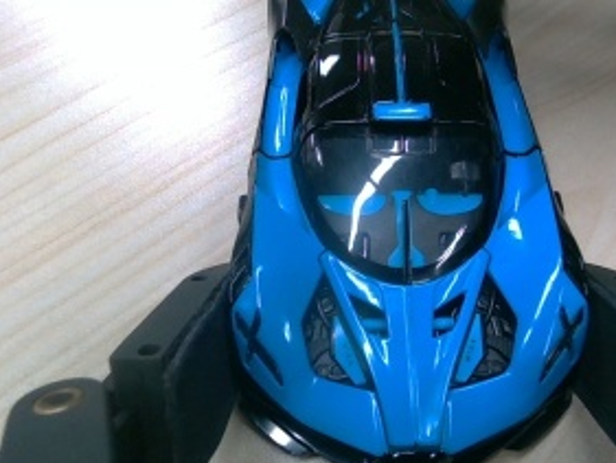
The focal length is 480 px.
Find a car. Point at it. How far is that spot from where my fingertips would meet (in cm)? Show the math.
Where the fingertips would meet: at (398, 295), depth ≈ 11.4 cm
Car: at (406, 275), depth ≈ 8.0 cm
Ahead = object depth − fingertip depth = 8.0 − 11.4 = -3.4 cm
Right of the fingertips ≈ -0.1 cm
Down from the fingertips ≈ -0.5 cm
Total distance = √(ahead² + right² + down²) = √((-3.4)² + (-0.1)² + (-0.5)²) = 3.4 cm
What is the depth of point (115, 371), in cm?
6.2
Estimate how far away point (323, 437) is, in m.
0.074
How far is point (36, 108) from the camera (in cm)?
14.4
